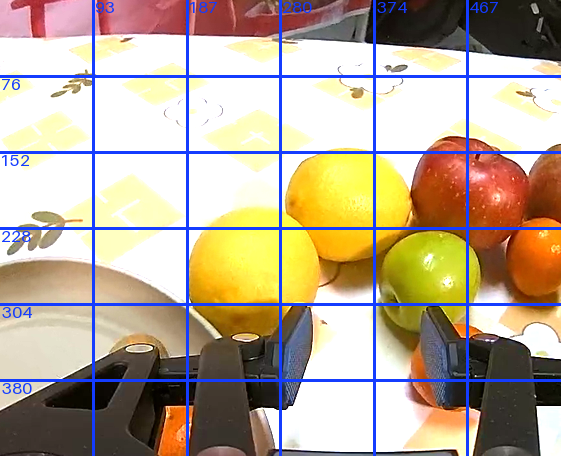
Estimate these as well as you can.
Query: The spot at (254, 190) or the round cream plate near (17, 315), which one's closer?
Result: the round cream plate near (17, 315)
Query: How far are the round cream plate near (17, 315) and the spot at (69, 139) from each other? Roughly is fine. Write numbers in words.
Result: sixteen centimetres
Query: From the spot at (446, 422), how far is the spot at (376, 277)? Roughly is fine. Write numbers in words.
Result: eight centimetres
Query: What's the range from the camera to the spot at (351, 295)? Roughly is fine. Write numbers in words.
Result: twenty-four centimetres
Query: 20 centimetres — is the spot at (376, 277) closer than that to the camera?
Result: no
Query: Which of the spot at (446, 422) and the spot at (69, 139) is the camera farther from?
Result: the spot at (69, 139)
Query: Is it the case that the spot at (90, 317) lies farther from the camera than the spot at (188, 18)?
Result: no
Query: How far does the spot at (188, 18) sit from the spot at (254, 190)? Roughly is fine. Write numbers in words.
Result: seventy-five centimetres
